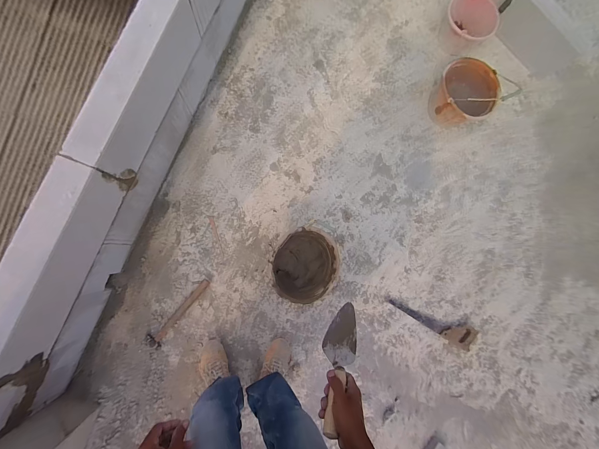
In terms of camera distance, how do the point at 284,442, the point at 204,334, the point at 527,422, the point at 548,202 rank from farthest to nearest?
the point at 548,202
the point at 527,422
the point at 204,334
the point at 284,442

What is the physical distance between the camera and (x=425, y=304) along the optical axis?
1.23 m

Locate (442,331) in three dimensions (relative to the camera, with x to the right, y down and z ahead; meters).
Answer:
(0.641, 0.482, 1.204)

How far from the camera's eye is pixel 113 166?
794 mm

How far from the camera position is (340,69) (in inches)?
50.75

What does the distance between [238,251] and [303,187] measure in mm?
401

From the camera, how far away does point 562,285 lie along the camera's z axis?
4.359 ft

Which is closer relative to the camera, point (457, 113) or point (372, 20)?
point (457, 113)

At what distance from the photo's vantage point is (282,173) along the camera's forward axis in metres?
1.21

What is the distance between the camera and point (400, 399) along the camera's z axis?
3.769 ft

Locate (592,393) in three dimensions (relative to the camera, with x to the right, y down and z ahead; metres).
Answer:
(1.396, 0.807, 1.277)

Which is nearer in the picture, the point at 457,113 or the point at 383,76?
the point at 457,113

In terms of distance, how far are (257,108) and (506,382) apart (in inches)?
66.48

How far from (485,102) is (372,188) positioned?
577 millimetres

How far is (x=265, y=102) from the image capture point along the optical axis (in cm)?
122.5

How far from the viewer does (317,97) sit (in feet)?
4.14

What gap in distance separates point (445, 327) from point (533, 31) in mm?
1422

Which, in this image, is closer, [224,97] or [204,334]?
[204,334]

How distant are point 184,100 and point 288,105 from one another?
0.45 meters

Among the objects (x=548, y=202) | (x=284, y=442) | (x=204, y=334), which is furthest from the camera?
(x=548, y=202)

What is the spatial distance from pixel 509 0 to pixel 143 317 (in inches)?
85.51

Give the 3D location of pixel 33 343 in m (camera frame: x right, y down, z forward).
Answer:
(-0.720, 0.322, 0.727)

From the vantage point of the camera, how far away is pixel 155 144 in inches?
38.18
